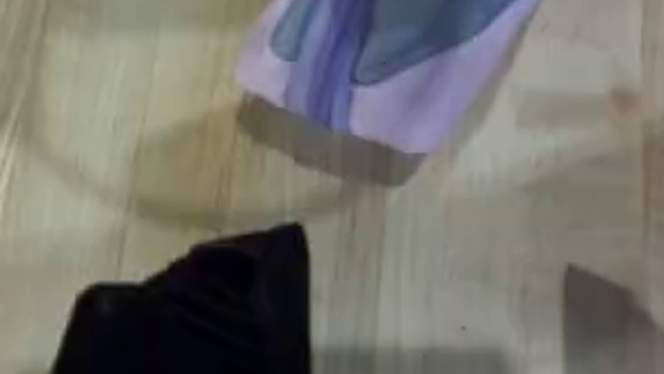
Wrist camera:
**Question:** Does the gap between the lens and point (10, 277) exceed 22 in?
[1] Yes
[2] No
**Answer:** [2] No

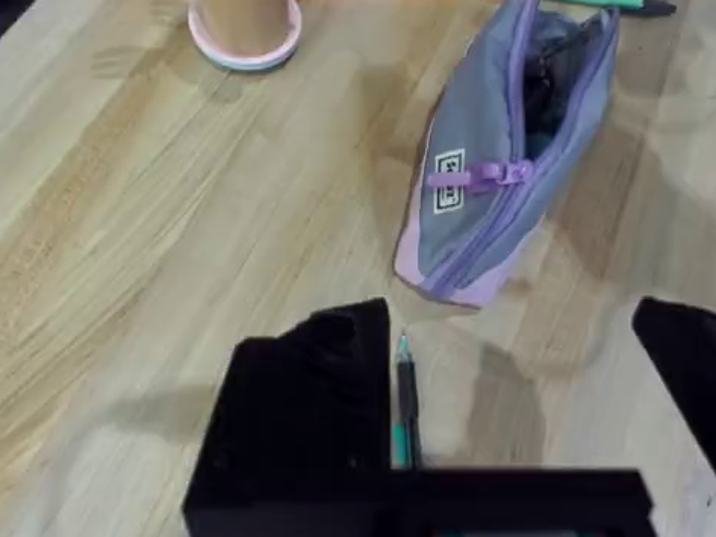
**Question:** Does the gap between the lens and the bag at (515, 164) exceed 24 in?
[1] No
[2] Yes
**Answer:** [1] No

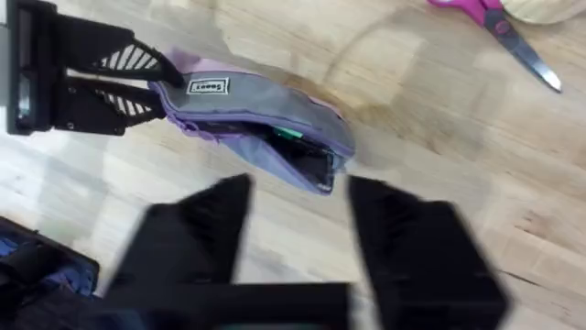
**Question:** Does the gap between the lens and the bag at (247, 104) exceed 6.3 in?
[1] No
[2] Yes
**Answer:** [2] Yes

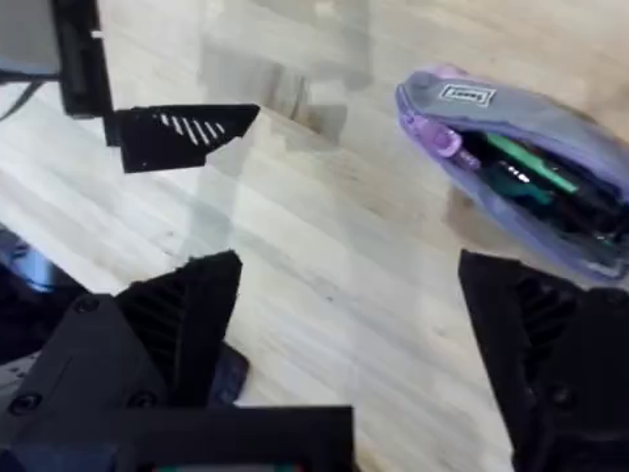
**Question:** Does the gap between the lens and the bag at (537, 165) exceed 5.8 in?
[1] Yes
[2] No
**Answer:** [1] Yes

